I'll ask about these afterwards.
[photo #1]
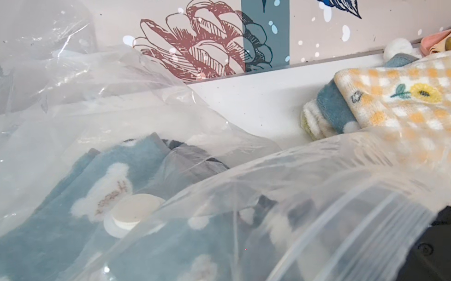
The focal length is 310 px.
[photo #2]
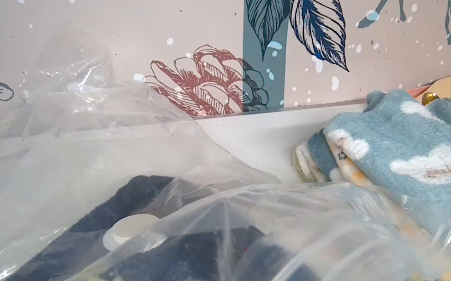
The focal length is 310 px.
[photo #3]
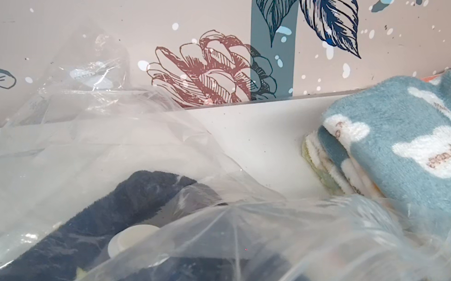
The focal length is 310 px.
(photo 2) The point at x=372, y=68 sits 65.8cm from the camera.
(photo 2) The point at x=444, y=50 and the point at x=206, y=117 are 53.7cm apart.
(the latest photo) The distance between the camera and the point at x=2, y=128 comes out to 54.6cm.
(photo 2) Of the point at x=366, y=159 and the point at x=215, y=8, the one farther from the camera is the point at x=215, y=8.
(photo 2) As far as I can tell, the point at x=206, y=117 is 64.1cm from the camera.
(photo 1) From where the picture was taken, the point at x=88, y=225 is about 33.8cm away.
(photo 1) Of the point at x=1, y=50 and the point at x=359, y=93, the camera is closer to the point at x=359, y=93.
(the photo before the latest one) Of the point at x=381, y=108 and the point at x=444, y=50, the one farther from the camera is the point at x=444, y=50.
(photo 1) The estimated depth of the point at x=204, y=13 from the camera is 53.5cm.
